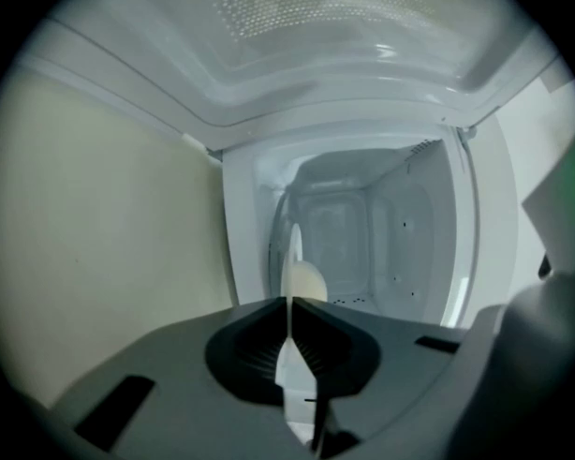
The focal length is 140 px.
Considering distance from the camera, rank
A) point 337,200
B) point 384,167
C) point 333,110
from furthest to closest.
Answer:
point 337,200 > point 384,167 > point 333,110

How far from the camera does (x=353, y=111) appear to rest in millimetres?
71

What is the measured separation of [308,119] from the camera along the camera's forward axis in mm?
81

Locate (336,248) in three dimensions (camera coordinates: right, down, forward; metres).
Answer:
(0.122, 0.047, 0.337)

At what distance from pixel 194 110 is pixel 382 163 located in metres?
0.221

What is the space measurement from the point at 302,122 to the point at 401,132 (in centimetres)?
8.3

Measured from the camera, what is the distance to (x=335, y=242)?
0.336 meters

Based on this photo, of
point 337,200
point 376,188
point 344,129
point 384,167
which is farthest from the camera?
point 337,200

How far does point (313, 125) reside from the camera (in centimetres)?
8.7

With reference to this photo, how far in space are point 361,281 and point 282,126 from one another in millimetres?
373

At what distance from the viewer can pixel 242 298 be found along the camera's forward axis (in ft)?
0.462

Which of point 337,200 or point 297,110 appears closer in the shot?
point 297,110

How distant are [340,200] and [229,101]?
0.999 feet

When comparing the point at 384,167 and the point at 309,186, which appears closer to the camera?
the point at 384,167

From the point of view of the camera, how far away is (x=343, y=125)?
0.284ft

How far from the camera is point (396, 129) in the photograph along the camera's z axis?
0.080 meters

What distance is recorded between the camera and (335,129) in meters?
0.091

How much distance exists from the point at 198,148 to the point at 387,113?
164mm

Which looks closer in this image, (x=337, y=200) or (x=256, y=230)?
(x=256, y=230)

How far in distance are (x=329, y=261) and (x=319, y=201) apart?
15.2 centimetres

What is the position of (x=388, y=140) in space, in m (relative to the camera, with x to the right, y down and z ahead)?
(0.087, -0.078, 0.093)

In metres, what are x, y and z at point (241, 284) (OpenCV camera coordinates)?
(-0.048, 0.056, 0.138)

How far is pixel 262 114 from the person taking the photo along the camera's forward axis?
78 mm
